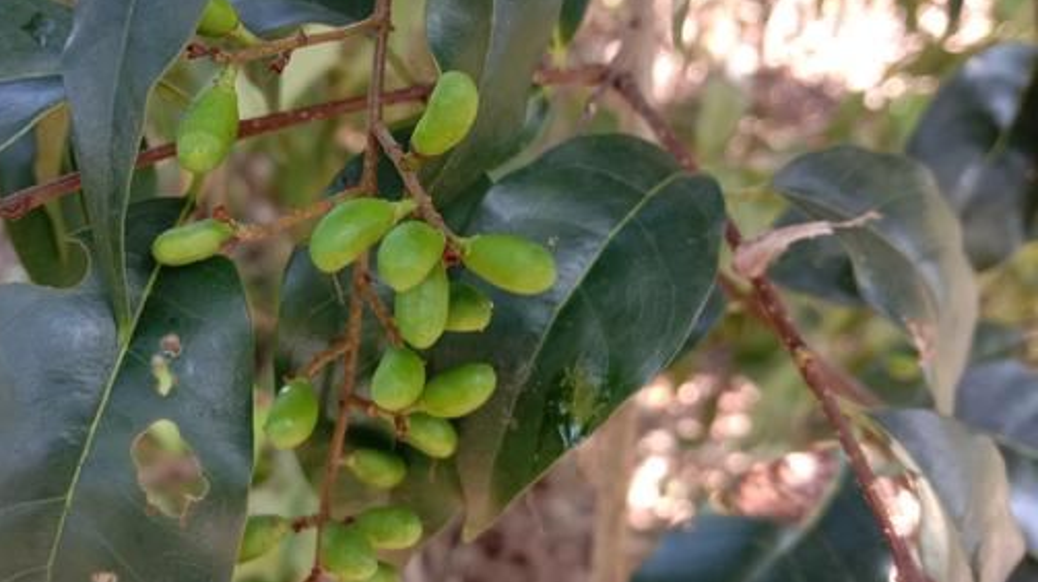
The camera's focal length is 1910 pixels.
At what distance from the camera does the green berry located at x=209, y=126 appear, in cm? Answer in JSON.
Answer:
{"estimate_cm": 22.3}
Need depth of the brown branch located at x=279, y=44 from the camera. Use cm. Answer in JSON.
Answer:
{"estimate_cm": 22.9}
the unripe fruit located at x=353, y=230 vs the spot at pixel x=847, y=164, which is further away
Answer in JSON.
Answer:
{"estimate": "spot at pixel x=847, y=164"}
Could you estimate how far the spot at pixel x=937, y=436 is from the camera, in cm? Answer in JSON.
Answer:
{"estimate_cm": 26.9}
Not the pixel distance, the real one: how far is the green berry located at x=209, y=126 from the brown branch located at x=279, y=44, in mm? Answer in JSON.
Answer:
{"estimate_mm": 14}
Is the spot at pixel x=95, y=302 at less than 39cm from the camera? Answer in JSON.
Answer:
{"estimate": true}
